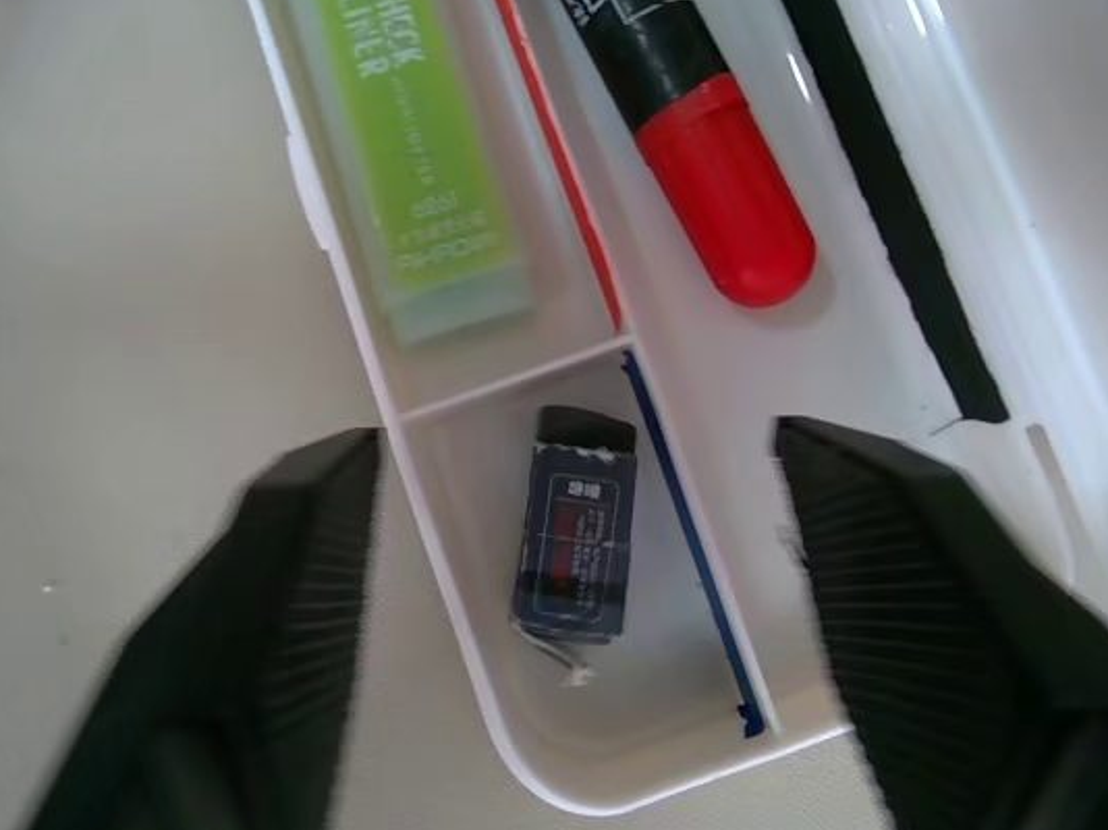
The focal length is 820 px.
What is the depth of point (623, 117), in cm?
13.9
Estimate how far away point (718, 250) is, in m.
0.134
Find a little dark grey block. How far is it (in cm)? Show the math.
Location: (573, 550)
Edges: (564, 643), (588, 412)
Size in pixels = √((588 - 564)² + (643 - 412)²) = 232 px
Physical size ≈ 3.6 cm
Distance from the camera = focal length · physical size / size in pixels = 820 · 3.6 / 232 = 12.7 cm
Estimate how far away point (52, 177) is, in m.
0.140
